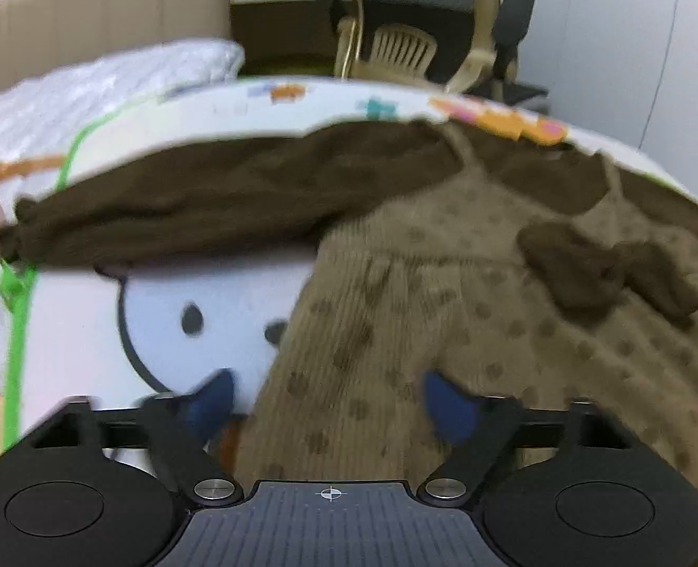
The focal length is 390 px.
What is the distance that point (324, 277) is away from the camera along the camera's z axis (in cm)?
17.1

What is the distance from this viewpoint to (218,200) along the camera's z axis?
0.675 feet

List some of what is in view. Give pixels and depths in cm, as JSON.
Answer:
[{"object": "tan dotted corduroy dress", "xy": [512, 333], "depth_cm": 16.4}, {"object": "colourful play mat", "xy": [203, 322], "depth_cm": 17.3}, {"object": "white quilted bed", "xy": [40, 102], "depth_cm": 50.8}, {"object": "brown bow", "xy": [606, 275], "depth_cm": 17.7}, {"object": "beige office chair", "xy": [412, 39], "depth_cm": 78.0}]

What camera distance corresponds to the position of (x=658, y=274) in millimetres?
182

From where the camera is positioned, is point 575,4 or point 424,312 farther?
point 575,4

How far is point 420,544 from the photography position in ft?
0.156

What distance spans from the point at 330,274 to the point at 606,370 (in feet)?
0.441

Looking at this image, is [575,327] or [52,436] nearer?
[52,436]

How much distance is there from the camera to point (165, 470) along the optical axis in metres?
0.064

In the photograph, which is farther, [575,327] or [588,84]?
[588,84]

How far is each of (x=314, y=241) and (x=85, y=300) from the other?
0.130 meters

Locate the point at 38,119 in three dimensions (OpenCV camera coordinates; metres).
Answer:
(-0.485, -0.259, 0.432)

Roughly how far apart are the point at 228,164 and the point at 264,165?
2.5 centimetres

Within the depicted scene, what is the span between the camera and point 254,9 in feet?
3.714

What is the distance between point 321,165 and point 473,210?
10.0 cm

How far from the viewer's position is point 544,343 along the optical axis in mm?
162

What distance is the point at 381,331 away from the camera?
16.0 cm

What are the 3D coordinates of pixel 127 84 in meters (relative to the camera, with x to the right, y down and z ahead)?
(-0.368, -0.336, 0.521)
